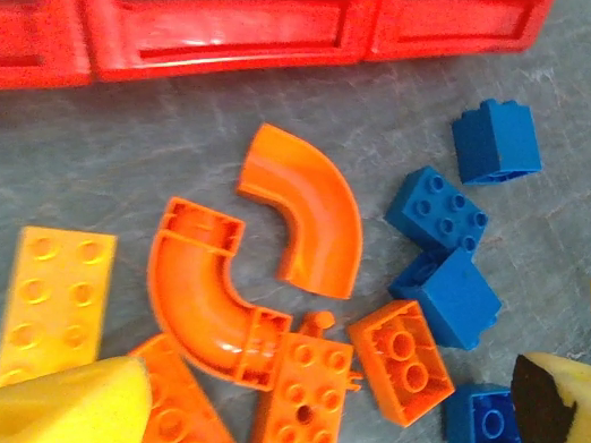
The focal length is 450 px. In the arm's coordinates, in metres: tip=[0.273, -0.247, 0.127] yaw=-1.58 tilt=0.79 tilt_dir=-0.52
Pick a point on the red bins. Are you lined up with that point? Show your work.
Red bins: at (225, 48)
Going straight down, the gripper lands at: (221, 346)
Offset right in the picture ≈ -0.008 m
Offset up in the picture ≈ 0.121 m
Picture right, in the arm's axes = (cos(yaw), sin(yaw)) = (cos(-1.58), sin(-1.58)) = (-0.009, -1.000)
Picture up, in the arm's axes = (-sin(yaw), cos(yaw)) = (1.000, -0.009)
Move = offset right · picture right + offset up · picture up = -0.008 · (-0.009, -1.000) + 0.121 · (1.000, -0.009) = (0.121, 0.007) m
Goal = tip + move = (0.273, -0.247) + (0.121, 0.007) = (0.394, -0.240) m
Length of the move = √(0.121² + 0.007²) = 0.121 m
Lined up (within 0.02 m)? 0.121 ≥ 0.02, so no
